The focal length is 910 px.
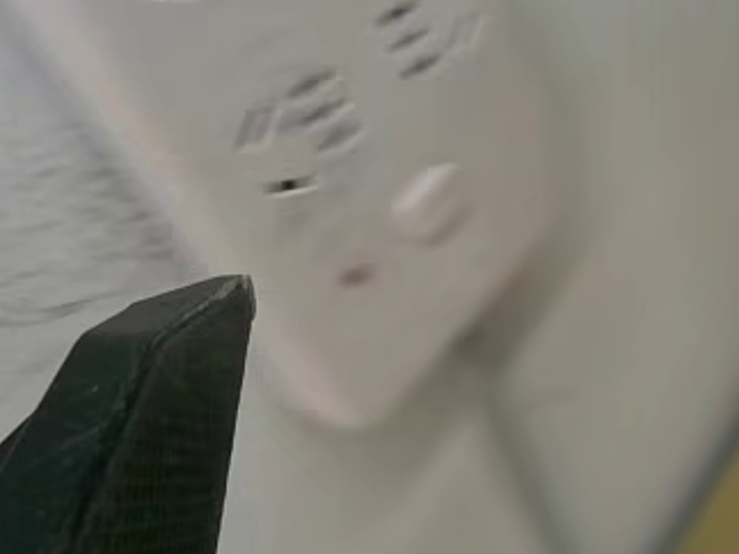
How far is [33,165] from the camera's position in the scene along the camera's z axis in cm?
15.1

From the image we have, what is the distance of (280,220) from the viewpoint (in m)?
0.175

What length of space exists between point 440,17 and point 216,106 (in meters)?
0.064

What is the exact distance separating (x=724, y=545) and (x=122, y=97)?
309 millimetres

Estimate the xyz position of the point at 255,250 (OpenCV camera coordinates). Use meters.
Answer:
(-0.021, -0.005, 0.173)

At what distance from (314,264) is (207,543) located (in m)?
0.101

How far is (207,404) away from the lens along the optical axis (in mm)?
88

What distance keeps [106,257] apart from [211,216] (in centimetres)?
1.9

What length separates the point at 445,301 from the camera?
21.1 centimetres

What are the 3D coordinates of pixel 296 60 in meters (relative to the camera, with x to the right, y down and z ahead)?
(-0.014, -0.041, 0.171)

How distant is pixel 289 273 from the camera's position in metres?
0.180

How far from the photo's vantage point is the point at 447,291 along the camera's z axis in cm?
21.2

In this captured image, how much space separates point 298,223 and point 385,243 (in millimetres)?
25

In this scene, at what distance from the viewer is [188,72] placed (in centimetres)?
15.6

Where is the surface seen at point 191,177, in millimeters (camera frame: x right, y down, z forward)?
(-31, -17, 160)

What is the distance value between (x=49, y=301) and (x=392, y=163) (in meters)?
0.074

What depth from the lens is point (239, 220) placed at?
0.169 meters

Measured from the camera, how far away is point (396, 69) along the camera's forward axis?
0.190m
